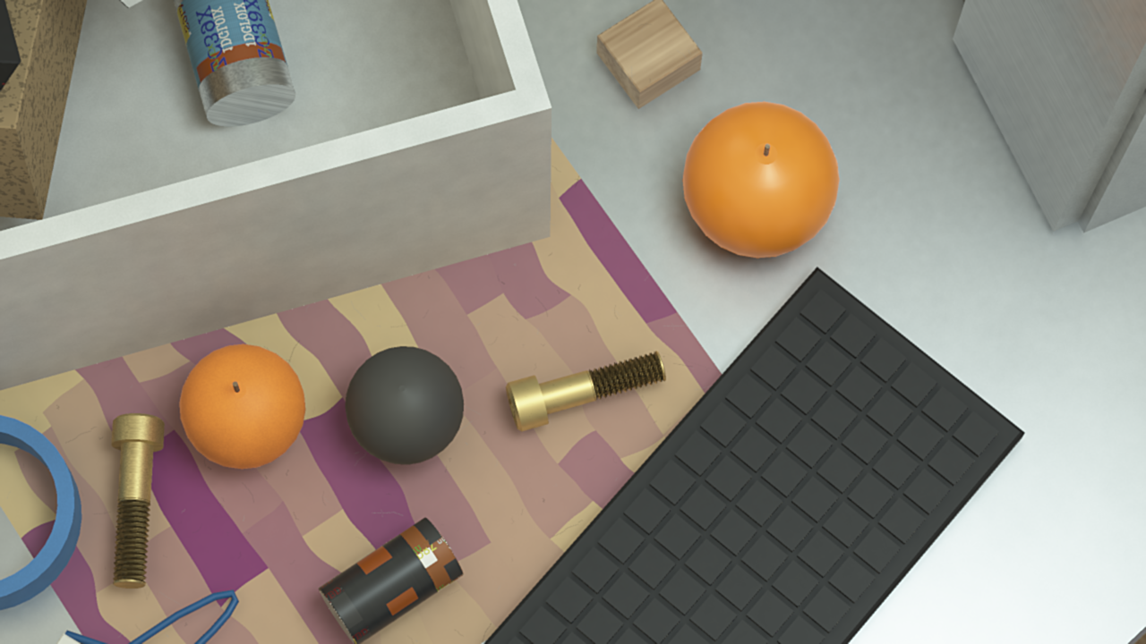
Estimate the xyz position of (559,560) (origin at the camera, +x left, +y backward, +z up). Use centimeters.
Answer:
(0.7, -141.4, -11.4)

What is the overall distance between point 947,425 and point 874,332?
0.058 meters

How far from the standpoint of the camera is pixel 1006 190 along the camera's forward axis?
4.882 ft

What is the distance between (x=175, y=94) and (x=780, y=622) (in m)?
0.404

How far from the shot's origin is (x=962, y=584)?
142.5cm

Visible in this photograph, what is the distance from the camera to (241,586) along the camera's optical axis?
142.1 centimetres

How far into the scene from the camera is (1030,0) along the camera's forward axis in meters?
1.372

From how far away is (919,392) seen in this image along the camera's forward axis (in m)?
1.437

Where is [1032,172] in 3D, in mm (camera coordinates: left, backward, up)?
(-228, -1472, 74)

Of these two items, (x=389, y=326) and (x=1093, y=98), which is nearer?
(x=1093, y=98)

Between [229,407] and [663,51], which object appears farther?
[663,51]

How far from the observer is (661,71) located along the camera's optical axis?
148.0 cm

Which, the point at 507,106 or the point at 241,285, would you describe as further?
the point at 241,285

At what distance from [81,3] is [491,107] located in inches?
10.46

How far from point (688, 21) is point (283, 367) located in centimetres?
28.3

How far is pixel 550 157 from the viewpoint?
4.507 feet

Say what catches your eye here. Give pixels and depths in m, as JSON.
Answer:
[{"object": "battery", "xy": [391, 580], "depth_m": 1.389}, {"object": "bolt", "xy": [134, 493], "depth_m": 1.414}]

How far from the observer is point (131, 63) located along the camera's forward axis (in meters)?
1.500
